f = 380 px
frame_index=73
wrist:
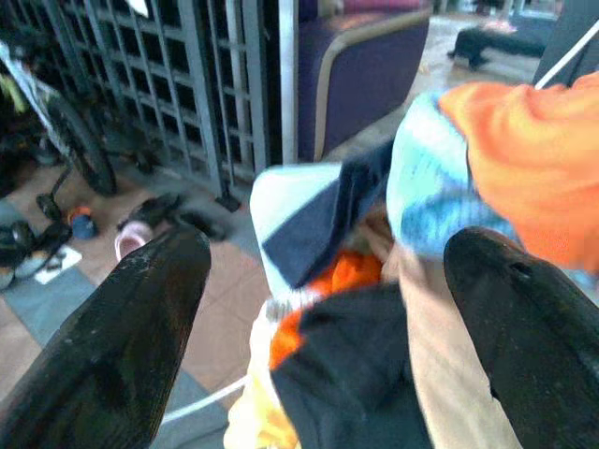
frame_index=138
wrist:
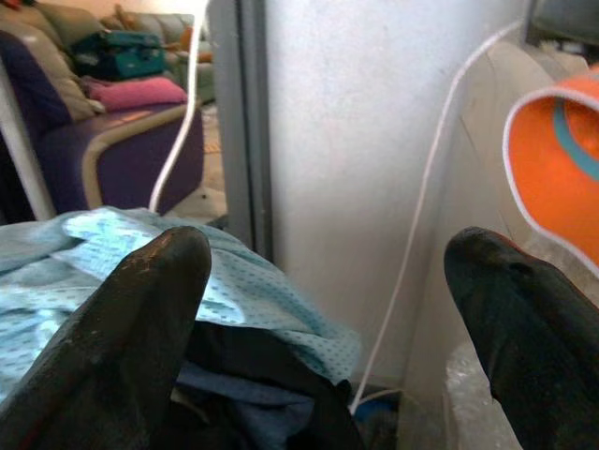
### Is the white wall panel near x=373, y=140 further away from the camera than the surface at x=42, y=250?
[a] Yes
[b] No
[a]

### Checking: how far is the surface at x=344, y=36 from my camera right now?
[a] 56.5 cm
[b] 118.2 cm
[a]

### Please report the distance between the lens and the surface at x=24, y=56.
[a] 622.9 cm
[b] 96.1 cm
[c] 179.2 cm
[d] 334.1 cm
[b]

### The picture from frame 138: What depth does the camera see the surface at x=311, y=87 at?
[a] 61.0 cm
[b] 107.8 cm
[a]

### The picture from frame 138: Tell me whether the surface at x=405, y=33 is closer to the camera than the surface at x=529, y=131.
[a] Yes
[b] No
[b]

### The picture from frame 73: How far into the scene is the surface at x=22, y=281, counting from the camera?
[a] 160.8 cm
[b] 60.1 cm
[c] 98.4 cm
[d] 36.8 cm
[c]

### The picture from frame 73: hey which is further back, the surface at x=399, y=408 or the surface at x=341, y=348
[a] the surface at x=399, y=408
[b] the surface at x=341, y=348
[b]

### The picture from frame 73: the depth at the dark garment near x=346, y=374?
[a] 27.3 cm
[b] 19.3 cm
[b]

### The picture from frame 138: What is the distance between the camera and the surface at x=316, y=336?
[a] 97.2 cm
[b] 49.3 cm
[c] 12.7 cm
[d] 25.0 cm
[d]

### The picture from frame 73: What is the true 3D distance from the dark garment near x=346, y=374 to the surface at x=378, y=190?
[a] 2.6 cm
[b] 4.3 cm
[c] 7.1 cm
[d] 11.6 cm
[d]

